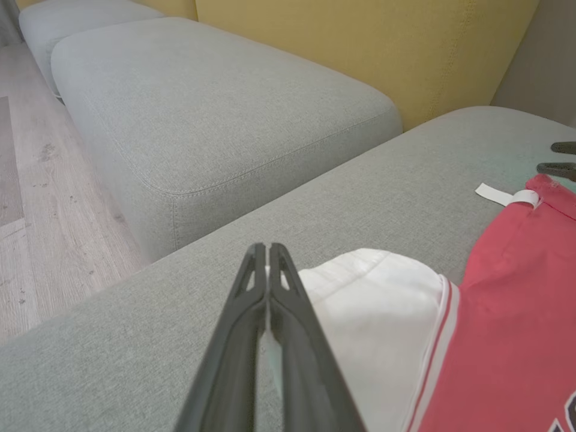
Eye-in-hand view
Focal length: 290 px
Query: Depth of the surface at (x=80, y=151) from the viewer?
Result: 107.0 cm
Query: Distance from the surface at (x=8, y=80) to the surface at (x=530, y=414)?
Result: 255.6 cm
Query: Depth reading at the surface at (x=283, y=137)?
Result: 49.2 cm
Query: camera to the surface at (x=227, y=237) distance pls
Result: 30.9 cm
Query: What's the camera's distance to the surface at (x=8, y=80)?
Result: 163.7 cm
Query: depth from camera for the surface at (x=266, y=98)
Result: 55.5 cm
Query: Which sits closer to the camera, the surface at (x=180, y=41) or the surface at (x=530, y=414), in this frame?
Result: the surface at (x=530, y=414)
